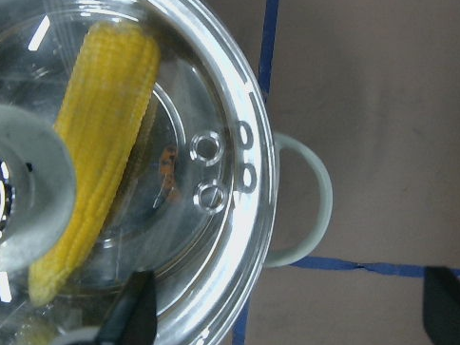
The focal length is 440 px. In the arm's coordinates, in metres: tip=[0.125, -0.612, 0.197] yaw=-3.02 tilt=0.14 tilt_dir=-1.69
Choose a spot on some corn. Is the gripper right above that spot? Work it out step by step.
Corn: at (109, 90)
Going straight down, the gripper lands at: (273, 239)
Error right in the picture ≈ -0.092 m
Error up in the picture ≈ 0.081 m
Picture right, in the arm's axes = (cos(yaw), sin(yaw)) = (cos(-3.02), sin(-3.02)) = (-0.993, -0.121)
Picture up, in the arm's axes = (-sin(yaw), cos(yaw)) = (0.121, -0.993)
Move = error right * picture right + error up * picture up = -0.092 * (-0.993, -0.121) + 0.081 * (0.121, -0.993) = (0.101, -0.069) m
New position = tip + move = (0.125, -0.612) + (0.101, -0.069) = (0.226, -0.681) m
Distance to move = sqrt(0.101^2 + (-0.069)^2) = 0.122 m
Lined up (within 0.02 m)? 0.122 >= 0.02, so no
